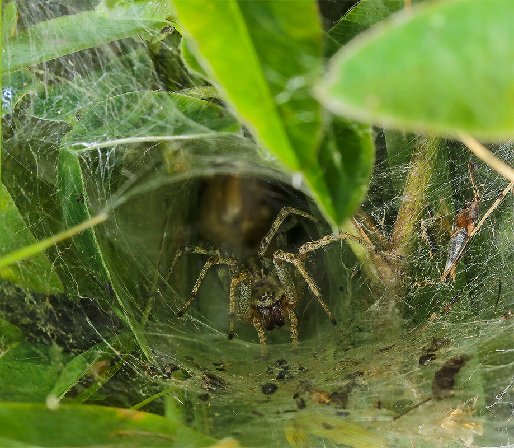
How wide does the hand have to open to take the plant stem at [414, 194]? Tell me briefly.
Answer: For the plant stem at [414, 194], the width is 0.3 cm.
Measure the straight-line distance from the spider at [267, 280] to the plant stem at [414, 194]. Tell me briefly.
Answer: The distance separating the spider at [267, 280] and the plant stem at [414, 194] is roughly 3.3 cm.
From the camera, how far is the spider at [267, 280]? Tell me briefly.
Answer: The spider at [267, 280] has a depth from the camera of 9.7 cm.
